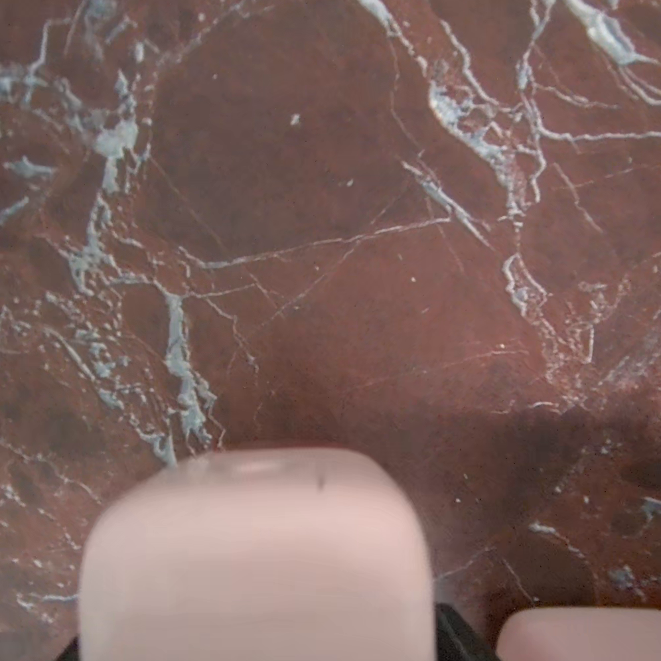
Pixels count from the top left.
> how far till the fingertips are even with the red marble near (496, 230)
7.5 centimetres.
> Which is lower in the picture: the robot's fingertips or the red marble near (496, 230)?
The robot's fingertips.
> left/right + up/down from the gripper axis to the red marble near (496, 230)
Right: 6.7 centimetres / up: 6.3 centimetres.
